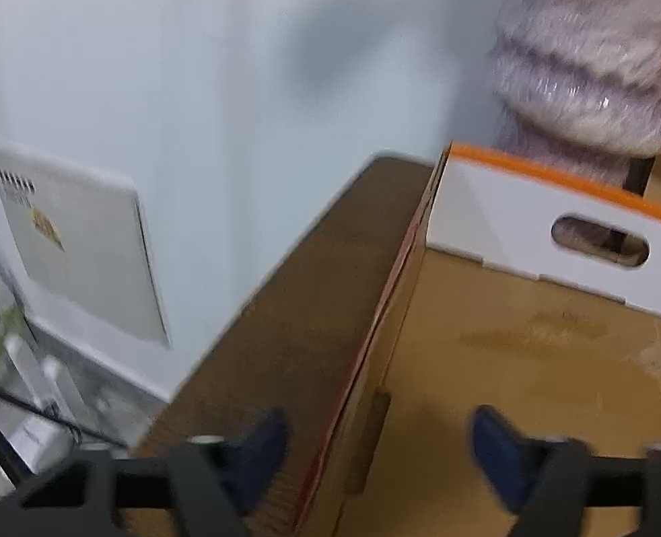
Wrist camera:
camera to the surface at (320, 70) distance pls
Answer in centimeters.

47

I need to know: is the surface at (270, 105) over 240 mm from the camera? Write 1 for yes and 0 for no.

1

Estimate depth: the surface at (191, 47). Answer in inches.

20

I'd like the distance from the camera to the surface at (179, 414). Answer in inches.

8

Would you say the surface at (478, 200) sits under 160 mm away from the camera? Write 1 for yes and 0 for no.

0

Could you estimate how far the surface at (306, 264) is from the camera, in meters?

0.29

